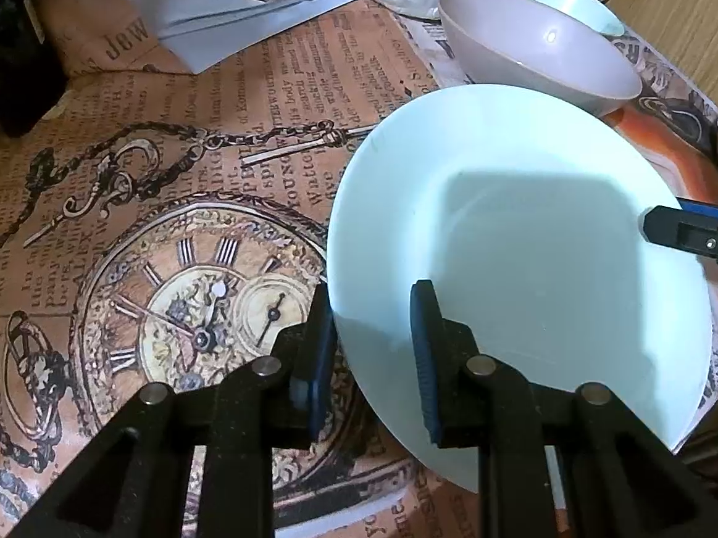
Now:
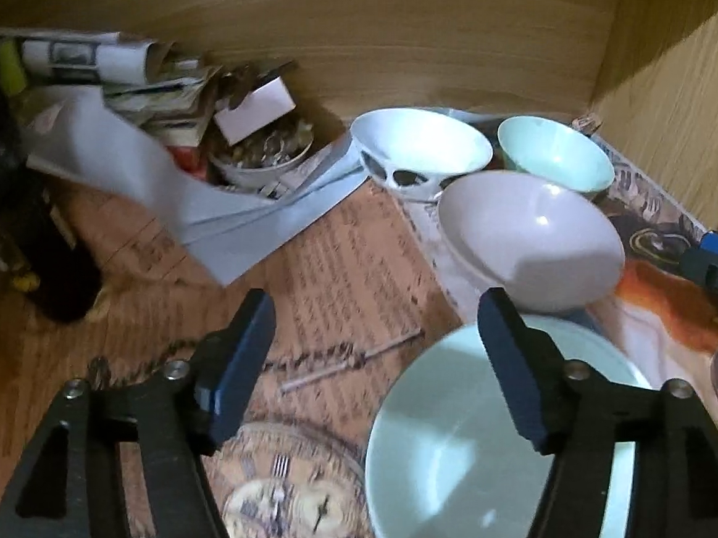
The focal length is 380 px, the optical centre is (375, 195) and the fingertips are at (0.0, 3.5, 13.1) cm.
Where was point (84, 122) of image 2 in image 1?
out of view
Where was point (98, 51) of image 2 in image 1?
out of view
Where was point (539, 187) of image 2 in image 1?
[548, 13]
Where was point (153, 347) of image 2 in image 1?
[106, 132]
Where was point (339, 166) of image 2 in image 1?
out of view
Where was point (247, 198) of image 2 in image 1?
[233, 0]
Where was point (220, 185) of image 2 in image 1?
out of view
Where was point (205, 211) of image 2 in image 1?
[187, 11]
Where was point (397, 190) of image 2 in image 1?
[395, 1]
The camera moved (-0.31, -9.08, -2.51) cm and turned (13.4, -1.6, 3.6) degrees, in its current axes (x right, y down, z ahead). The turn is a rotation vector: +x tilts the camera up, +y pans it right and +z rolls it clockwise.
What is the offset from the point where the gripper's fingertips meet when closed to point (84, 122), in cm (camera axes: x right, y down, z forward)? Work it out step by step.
Same point in image 1: out of view, so can't triangulate
Estimated depth ≈ 21.9 cm
Right of the camera ≈ -21.9 cm
Down from the camera ≈ -5.5 cm
Offset = (right, down, depth) - fingertips = (-21.9, -5.5, 21.9) - (0.0, 3.5, 13.1) = (-21.9, -9.0, 8.8) cm
If I closed now, would that point be between the fingertips? no
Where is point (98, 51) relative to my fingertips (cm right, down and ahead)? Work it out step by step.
Same point in image 1: out of view, so can't triangulate
Estimated depth ≈ 20.4 cm
Right of the camera ≈ -20.0 cm
Down from the camera ≈ -10.4 cm
Offset = (right, down, depth) - fingertips = (-20.0, -10.4, 20.4) - (0.0, 3.5, 13.1) = (-20.0, -13.9, 7.3) cm
If I closed now, would that point be between the fingertips? no
